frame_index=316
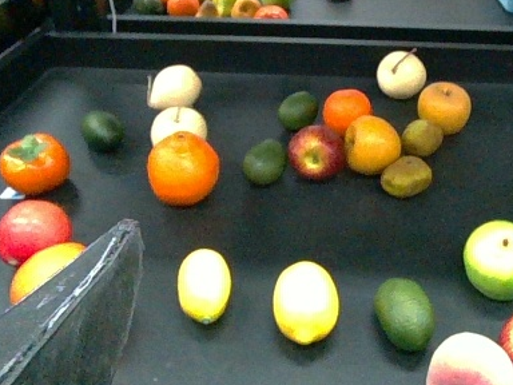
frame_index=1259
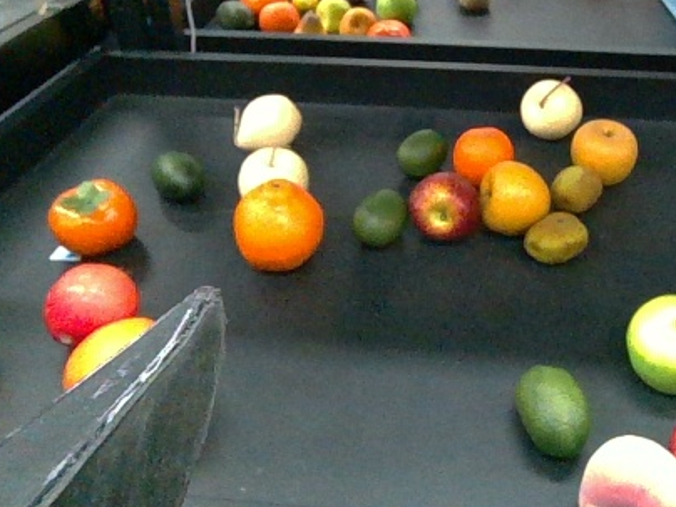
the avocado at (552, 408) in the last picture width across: 0.057 meters.
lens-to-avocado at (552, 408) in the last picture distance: 0.527 meters.
